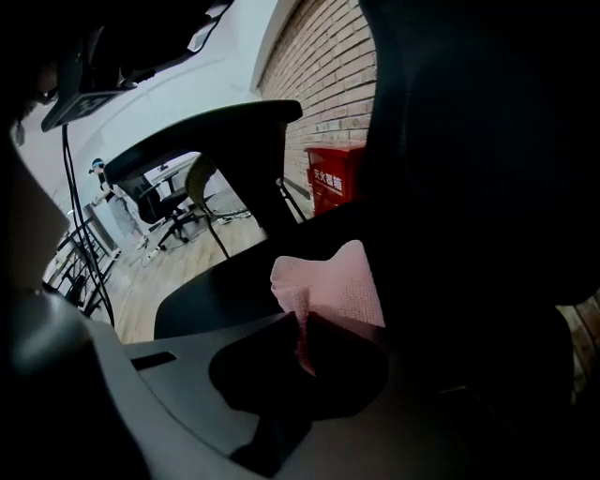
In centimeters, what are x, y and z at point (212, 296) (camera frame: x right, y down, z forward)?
(-11.3, 7.2, 15.1)

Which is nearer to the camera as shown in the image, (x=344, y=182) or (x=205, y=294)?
(x=205, y=294)

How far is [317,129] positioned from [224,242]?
1.191 meters

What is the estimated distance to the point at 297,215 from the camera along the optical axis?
4.072 feet

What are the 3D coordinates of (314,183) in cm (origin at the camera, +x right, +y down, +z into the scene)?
(6.0, -29.1, 70.3)

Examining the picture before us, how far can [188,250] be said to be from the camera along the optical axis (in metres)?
1.233

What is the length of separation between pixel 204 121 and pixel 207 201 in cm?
60.7

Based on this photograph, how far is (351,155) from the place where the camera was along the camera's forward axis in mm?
371

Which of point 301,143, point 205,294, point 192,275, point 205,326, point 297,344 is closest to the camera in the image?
point 297,344

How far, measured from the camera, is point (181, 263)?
42.49 inches

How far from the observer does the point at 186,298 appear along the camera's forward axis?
0.149m

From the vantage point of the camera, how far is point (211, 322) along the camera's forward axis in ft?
0.419

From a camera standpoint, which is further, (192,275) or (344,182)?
(192,275)

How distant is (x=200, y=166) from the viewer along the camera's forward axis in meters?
0.407

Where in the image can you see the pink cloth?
(337, 287)

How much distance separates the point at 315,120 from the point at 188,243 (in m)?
1.721

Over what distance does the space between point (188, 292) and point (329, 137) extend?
961 millimetres

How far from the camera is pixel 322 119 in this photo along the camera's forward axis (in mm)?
726
